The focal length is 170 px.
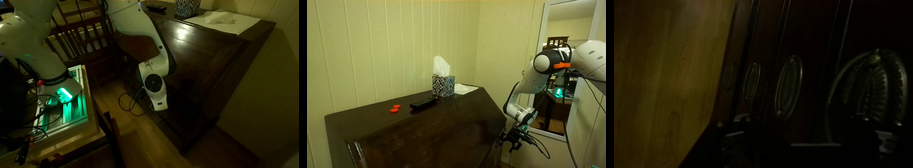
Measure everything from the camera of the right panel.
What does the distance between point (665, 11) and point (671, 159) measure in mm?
641

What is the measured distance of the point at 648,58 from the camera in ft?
2.267

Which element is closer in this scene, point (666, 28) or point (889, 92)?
point (889, 92)

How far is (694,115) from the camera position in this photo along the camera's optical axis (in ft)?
2.619

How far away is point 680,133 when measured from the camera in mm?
782

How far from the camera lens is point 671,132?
0.764 m

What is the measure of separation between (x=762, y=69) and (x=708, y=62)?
0.484 metres

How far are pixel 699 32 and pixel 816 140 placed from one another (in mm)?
720

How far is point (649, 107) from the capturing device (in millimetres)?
716

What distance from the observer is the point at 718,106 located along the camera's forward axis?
2.142ft

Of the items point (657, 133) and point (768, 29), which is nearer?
point (768, 29)

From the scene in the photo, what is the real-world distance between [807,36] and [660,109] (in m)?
0.722

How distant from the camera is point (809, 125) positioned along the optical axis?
0.219 meters

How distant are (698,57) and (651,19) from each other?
0.729ft

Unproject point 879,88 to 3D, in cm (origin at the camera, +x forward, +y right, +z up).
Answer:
(14.1, 9.4, -0.4)

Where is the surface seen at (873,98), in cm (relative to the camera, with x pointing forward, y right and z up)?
(14.4, 9.2, -1.1)

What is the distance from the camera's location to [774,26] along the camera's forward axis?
36.0 centimetres

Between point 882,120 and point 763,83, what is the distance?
0.818 feet

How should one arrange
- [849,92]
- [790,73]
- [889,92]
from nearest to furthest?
[889,92]
[849,92]
[790,73]

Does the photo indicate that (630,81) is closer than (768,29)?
No

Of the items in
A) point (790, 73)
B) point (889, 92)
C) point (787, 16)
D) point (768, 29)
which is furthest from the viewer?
point (768, 29)

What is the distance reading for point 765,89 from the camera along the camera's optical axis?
35.1 centimetres

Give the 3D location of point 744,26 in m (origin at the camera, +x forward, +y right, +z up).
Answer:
(0.530, -0.064, 0.180)
